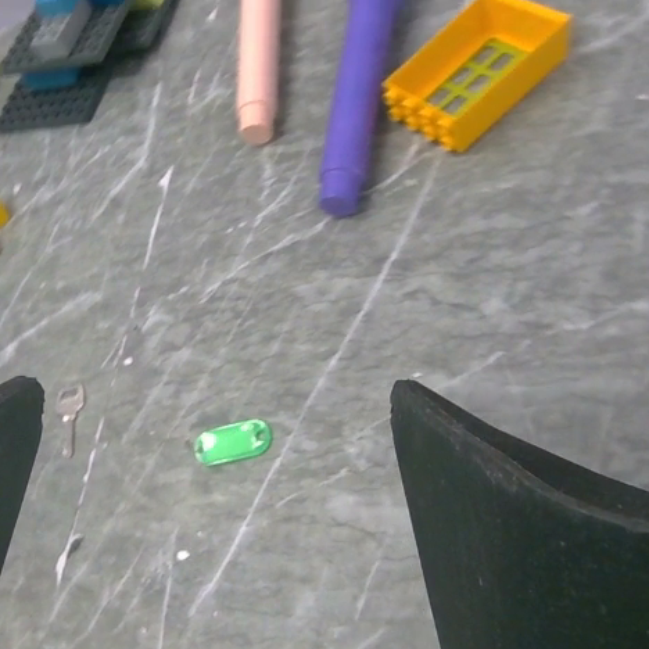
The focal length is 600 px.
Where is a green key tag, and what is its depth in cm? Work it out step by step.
Location: (235, 441)
Edges: (195, 451), (271, 434)
Size in pixels = sqrt((271 - 195)^2 + (451 - 434)^2) = 78 px
Actual size ≈ 4.9 cm
Depth = focal length * actual size / size in pixels = 600 * 4.9 / 78 = 37.7 cm
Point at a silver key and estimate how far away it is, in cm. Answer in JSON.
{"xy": [71, 397], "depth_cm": 44.1}
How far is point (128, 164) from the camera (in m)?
0.531
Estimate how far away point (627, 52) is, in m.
0.376
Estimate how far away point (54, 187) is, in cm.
56.2
